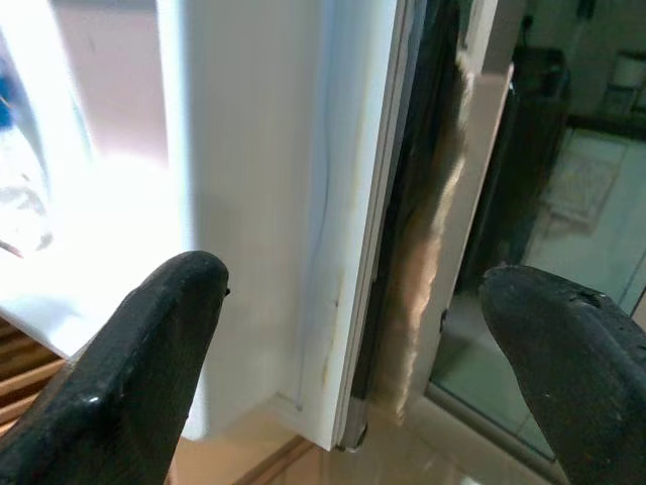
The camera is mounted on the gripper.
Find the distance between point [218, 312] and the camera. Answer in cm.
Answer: Approx. 10.0 cm
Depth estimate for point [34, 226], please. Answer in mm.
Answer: Approx. 332 mm
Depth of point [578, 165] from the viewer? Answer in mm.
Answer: Approx. 858 mm
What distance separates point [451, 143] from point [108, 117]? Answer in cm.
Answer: Approx. 22.2 cm
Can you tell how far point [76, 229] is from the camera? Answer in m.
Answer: Approx. 0.336 m
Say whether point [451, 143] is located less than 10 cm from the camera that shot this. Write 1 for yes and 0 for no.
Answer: 0
